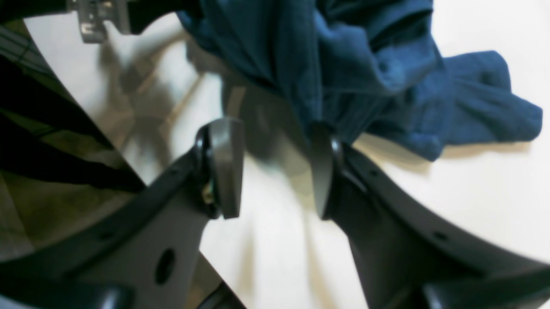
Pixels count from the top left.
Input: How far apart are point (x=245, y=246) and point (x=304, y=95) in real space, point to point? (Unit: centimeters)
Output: 12.2 cm
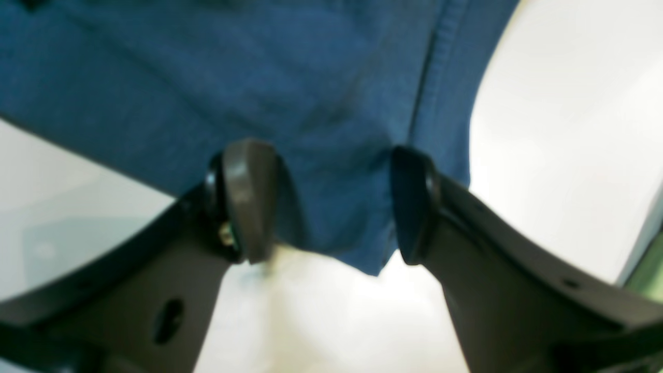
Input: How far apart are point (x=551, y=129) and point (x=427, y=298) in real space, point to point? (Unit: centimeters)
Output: 9.9 cm
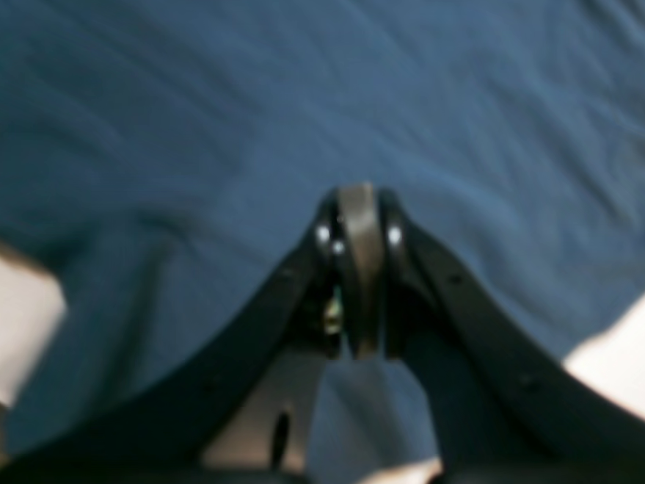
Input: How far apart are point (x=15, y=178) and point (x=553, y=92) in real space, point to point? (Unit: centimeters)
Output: 24.6 cm
